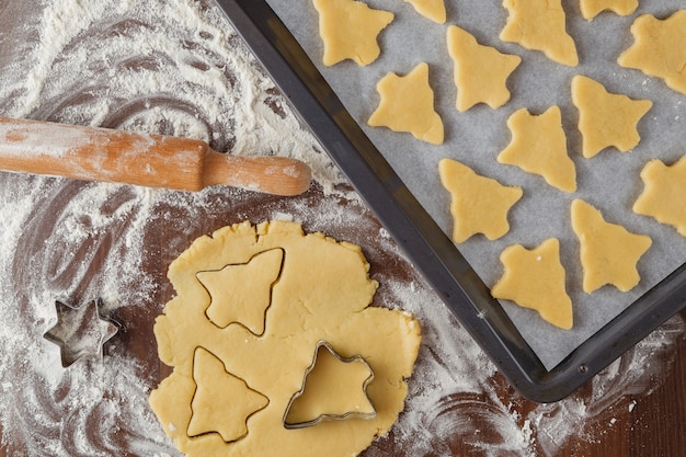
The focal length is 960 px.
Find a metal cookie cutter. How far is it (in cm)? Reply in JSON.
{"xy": [326, 414], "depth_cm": 72.8}
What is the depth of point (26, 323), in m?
0.75
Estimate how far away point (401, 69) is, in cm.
69.3
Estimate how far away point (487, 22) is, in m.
0.69
